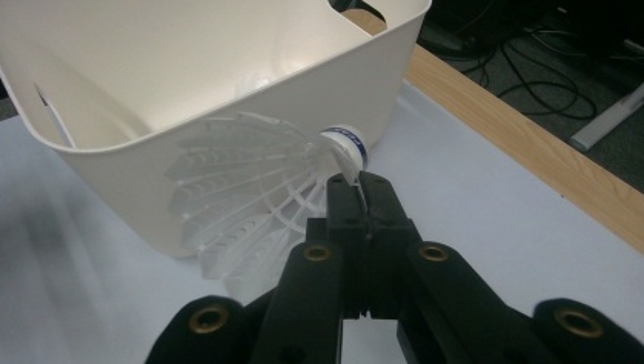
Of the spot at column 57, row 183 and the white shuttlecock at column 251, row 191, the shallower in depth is the white shuttlecock at column 251, row 191.
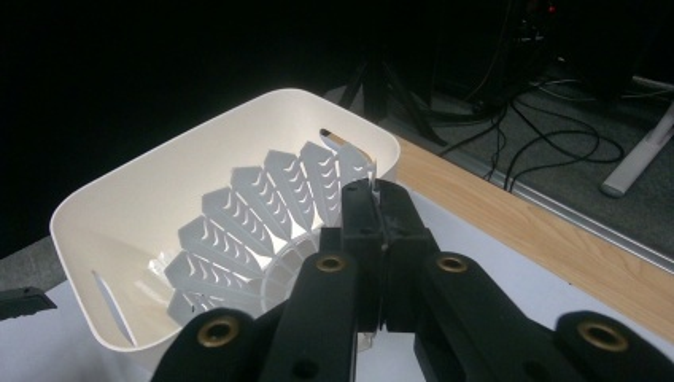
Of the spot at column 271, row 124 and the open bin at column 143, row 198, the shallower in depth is the open bin at column 143, row 198.
